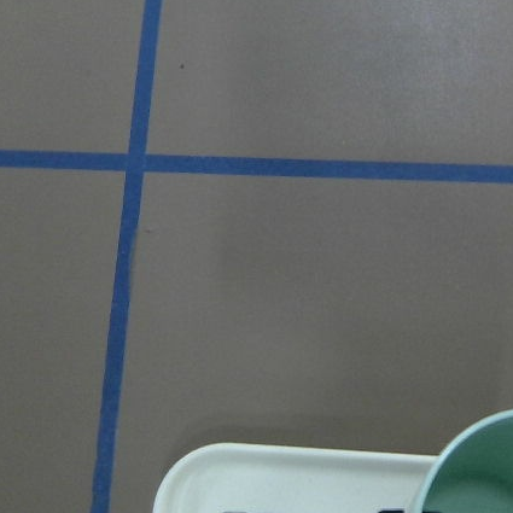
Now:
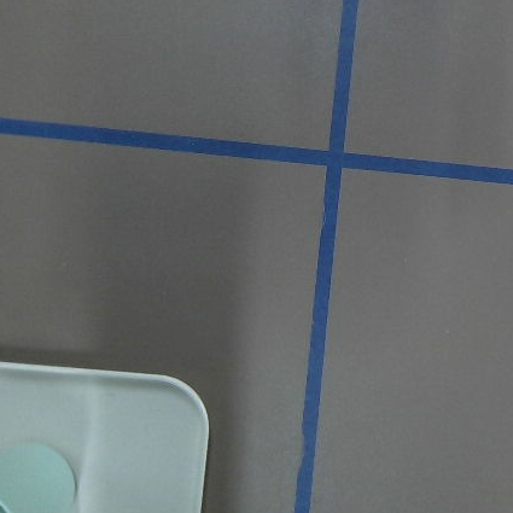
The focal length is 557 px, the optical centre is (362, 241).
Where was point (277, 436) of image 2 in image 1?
out of view
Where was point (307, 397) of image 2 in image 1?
out of view
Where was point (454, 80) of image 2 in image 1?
out of view
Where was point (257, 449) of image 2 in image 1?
out of view
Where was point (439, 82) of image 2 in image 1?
out of view
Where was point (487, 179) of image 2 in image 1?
out of view
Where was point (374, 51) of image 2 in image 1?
out of view
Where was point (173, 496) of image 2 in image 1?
out of view
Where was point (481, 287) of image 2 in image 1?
out of view
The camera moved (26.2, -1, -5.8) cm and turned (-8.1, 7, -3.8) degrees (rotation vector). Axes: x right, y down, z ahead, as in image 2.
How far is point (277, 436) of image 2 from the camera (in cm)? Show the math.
Match in image 1: out of view, so can't triangulate
Depth by eye ≈ 37.1 cm
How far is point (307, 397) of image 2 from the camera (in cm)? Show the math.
Match in image 1: out of view, so can't triangulate
Depth by eye ≈ 37.2 cm
